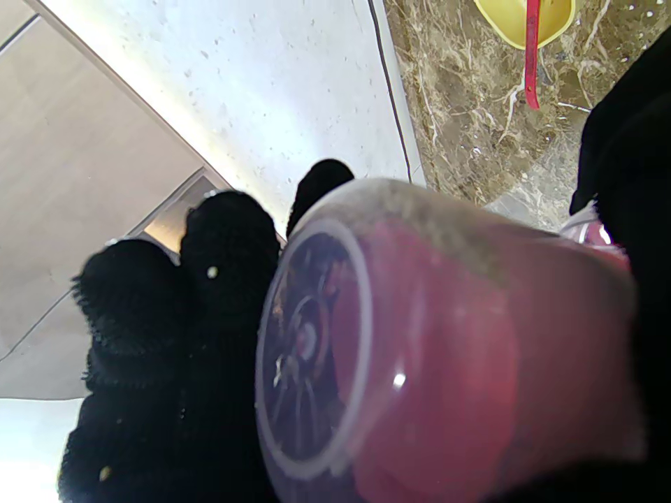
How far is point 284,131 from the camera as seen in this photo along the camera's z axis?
0.527 meters

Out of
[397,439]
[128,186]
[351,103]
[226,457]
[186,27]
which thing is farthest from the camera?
[351,103]

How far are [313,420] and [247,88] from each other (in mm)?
453

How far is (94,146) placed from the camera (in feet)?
1.272

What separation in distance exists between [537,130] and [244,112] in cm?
39.7

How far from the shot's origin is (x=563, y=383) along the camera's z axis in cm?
5.7

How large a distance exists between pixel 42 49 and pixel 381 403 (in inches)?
15.85

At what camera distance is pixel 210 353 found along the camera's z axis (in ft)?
0.291

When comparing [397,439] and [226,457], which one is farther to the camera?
[226,457]

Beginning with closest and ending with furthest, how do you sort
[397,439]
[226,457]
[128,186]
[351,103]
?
[397,439]
[226,457]
[128,186]
[351,103]

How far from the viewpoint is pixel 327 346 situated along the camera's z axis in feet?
0.234

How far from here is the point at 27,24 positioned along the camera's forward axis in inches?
11.43

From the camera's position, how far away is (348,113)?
59.2 centimetres

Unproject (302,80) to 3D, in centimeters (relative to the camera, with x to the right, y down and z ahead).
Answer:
(-4.4, -22.5, 50.0)

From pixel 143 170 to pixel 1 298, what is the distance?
0.239m

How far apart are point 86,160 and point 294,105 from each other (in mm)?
261

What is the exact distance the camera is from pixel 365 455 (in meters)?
0.064

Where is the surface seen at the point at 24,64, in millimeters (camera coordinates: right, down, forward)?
(-262, -158, 306)

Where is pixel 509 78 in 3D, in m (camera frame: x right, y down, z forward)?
(0.220, -0.220, 0.492)

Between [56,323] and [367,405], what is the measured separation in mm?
607

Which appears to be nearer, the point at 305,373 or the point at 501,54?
the point at 305,373

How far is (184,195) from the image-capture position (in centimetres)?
49.9
